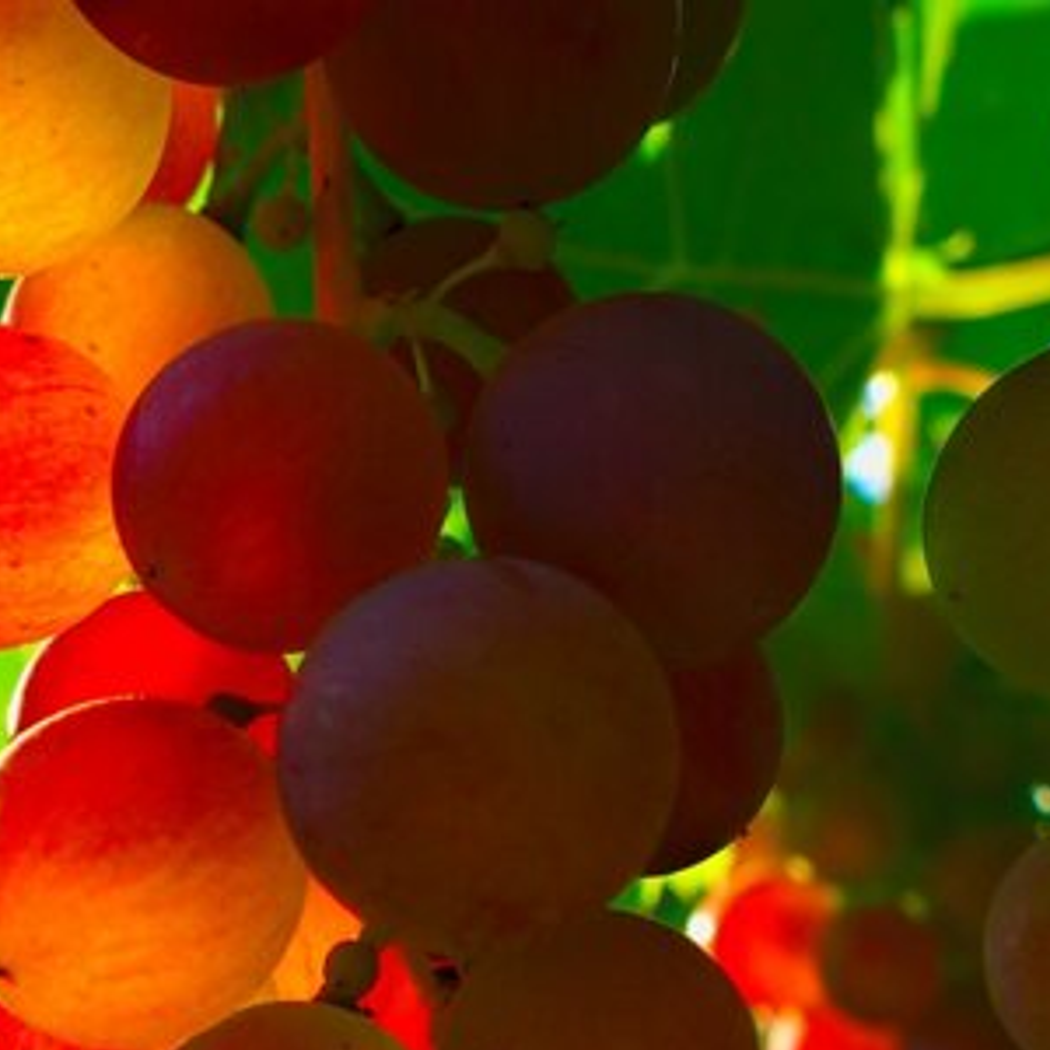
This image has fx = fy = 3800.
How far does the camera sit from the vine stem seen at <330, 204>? The camera is 18.3 centimeters from the vine stem seen at <330, 204>.
